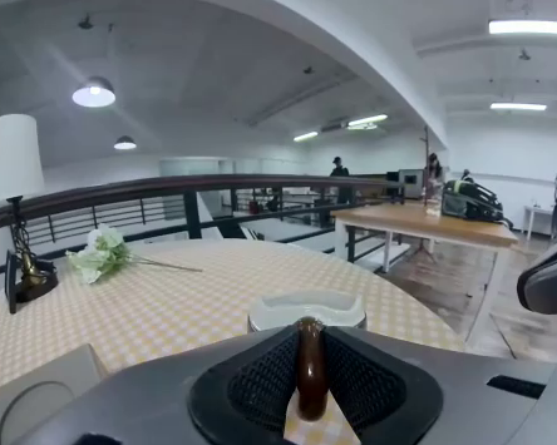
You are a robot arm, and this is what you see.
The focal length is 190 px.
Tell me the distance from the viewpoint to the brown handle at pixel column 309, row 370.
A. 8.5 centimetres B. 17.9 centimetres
A
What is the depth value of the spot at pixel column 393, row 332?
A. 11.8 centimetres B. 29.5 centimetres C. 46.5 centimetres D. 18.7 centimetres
D
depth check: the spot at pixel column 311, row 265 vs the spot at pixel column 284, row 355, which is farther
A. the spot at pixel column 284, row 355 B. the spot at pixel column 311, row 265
B
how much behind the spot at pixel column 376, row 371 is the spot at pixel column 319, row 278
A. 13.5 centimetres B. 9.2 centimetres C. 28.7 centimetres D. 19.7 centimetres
C
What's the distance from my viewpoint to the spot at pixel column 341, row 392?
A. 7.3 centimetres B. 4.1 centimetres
A
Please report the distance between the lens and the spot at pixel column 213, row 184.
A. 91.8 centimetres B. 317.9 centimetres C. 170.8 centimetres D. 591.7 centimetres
A
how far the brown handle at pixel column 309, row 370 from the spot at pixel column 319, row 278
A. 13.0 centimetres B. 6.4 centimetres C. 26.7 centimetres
C
